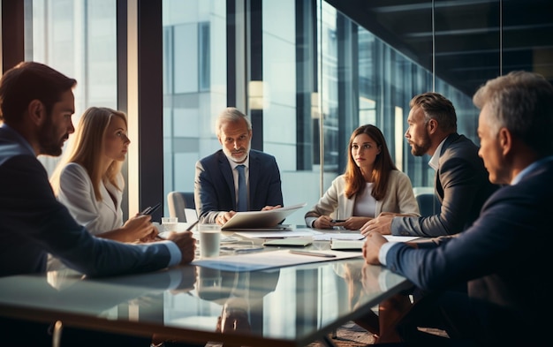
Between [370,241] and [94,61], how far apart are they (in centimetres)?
349

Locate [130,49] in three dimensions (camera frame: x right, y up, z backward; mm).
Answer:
(-1094, 932, -4695)

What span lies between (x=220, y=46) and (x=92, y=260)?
4.82 meters

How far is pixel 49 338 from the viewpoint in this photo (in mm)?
1685

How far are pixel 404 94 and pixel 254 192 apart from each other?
2376mm

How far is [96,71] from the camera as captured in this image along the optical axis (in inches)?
191

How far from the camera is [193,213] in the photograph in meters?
3.17

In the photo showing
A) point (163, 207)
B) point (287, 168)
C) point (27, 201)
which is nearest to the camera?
point (27, 201)

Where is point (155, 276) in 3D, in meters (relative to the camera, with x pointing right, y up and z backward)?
(-0.33, -0.28, -1.72)

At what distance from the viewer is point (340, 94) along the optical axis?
601 centimetres

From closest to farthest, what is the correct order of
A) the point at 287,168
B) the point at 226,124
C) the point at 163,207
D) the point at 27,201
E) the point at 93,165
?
the point at 27,201 < the point at 93,165 < the point at 226,124 < the point at 163,207 < the point at 287,168

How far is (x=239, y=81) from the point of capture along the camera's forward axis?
6277 mm

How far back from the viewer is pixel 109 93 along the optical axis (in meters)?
4.85

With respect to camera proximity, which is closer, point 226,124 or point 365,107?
point 226,124

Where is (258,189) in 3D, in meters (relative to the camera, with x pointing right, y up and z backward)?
(-0.11, -0.10, -3.95)

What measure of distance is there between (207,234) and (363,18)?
13.9 feet

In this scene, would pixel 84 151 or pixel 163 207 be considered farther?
pixel 163 207

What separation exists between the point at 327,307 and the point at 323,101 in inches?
189

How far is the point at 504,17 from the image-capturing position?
17.3 ft

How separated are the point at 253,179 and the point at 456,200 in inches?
62.7

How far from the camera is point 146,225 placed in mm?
2285

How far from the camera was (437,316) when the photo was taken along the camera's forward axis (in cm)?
216

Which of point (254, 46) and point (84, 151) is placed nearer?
point (84, 151)
